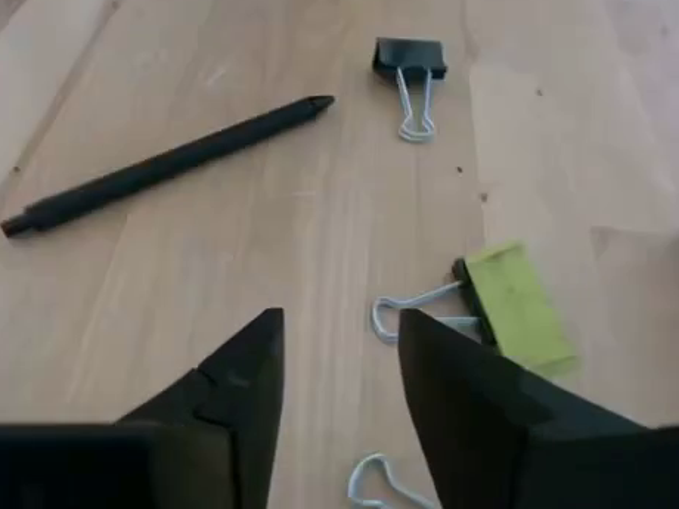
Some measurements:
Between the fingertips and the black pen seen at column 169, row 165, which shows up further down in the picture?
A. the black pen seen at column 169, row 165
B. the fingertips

B

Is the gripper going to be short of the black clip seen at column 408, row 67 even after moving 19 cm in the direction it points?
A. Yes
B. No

B

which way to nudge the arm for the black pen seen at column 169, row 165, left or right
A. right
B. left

B

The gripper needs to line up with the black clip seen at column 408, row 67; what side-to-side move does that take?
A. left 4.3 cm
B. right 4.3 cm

B

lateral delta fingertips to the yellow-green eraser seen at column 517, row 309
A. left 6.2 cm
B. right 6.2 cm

B

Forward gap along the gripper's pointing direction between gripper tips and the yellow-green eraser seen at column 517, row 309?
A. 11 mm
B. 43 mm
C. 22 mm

B

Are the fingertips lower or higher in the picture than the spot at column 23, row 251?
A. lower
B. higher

A

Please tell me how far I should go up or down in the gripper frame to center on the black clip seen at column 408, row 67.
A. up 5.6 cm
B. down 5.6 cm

A

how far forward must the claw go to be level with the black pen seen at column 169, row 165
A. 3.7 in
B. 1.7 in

A

